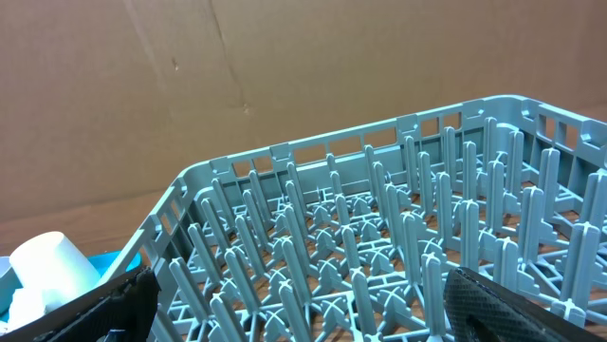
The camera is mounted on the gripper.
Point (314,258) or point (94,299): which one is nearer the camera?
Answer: point (94,299)
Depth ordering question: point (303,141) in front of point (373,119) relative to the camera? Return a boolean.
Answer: True
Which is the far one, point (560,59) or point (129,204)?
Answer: point (129,204)
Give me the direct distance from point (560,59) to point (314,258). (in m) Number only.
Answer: 0.551
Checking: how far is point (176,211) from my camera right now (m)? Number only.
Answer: 0.420
